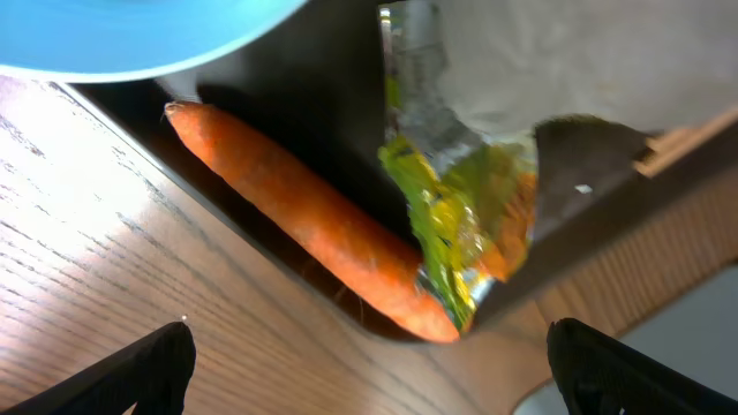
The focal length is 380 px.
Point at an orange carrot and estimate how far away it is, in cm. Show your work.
Location: (354, 247)
Endpoints: (296, 241), (336, 190)
Apparent span = √((336 - 296)² + (241 - 190)²) = 65 px
Physical span ≈ 2.1 cm
Distance = focal length × physical span / apparent span = 380 × 2.1 / 65 = 12.3 cm
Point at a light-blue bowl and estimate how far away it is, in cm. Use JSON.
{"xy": [73, 40], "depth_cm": 8.5}
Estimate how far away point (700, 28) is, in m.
0.10
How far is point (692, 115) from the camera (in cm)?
11.0
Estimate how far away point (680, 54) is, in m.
0.10
